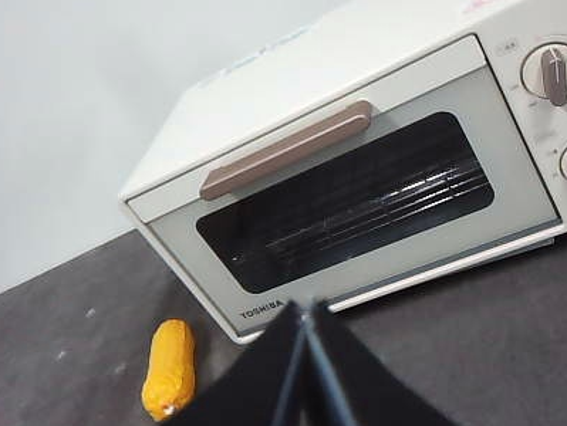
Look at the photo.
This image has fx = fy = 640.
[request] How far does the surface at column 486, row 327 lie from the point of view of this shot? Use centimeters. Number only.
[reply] 47.0
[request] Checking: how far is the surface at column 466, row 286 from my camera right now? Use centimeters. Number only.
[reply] 51.5
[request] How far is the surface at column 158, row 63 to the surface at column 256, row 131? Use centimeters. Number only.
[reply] 46.6
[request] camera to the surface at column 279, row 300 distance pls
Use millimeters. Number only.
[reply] 544
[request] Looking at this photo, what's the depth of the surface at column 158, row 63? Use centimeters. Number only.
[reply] 86.9
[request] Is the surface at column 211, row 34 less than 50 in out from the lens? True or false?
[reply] True.
